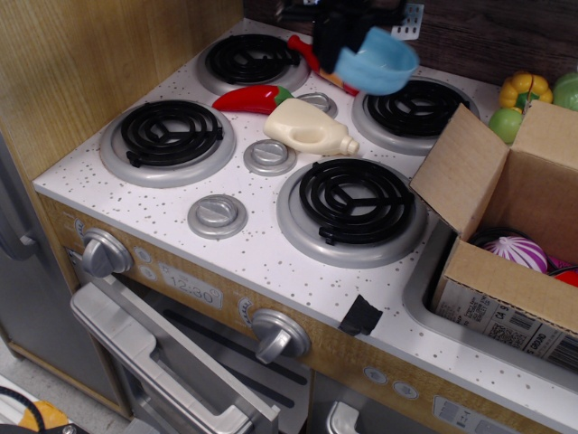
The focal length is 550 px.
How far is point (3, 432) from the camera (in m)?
0.267
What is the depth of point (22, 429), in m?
0.268
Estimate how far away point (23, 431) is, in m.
0.268
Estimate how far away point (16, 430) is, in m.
0.268
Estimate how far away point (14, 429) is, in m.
0.269
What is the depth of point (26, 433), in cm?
26.7
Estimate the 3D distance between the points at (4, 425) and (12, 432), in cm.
0.6
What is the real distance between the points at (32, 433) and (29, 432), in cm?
0.2
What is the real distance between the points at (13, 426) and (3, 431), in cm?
0.5
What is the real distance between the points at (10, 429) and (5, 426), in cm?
0.3
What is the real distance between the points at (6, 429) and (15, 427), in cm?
0.4
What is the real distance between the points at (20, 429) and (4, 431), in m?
0.007
